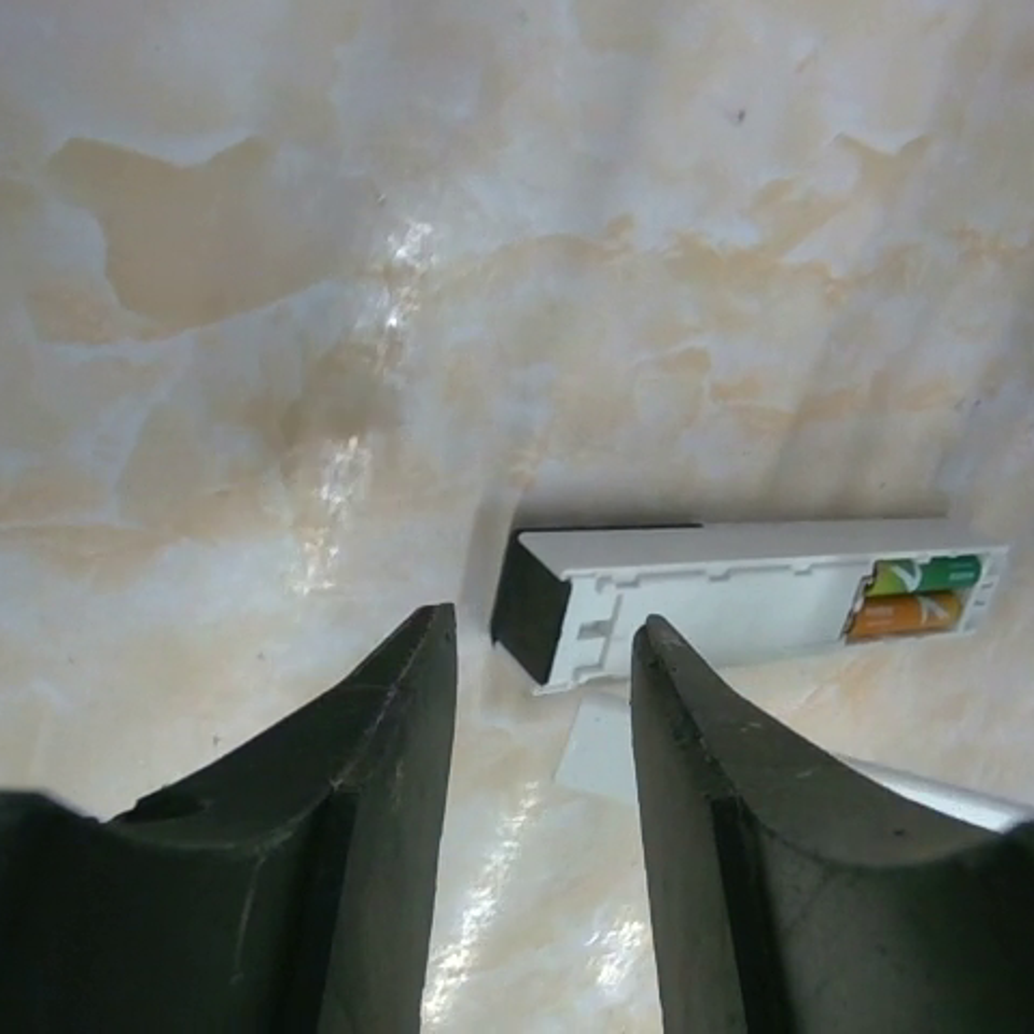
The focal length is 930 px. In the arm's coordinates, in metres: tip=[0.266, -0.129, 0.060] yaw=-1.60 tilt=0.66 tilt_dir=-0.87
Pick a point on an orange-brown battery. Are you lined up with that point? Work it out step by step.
Orange-brown battery: pixel (899, 615)
Going straight down, the gripper lands at: (416, 521)
Gap right in the picture ≈ 0.125 m
Gap up in the picture ≈ -0.048 m
Picture right, in the arm's axes = (cos(yaw), sin(yaw)) = (cos(-1.60), sin(-1.60)) = (-0.029, -1.000)
Picture up, in the arm's axes = (-sin(yaw), cos(yaw)) = (1.000, -0.029)
Move = gap right × picture right + gap up × picture up = 0.125 × (-0.029, -1.000) + (-0.048) × (1.000, -0.029) = (-0.052, -0.124) m
Target = tip + move = (0.266, -0.129) + (-0.052, -0.124) = (0.214, -0.253) m
Distance to move = √((-0.052)² + (-0.124)²) = 0.134 m
Lined up (within 0.02 m)? 0.134 ≥ 0.02, so no
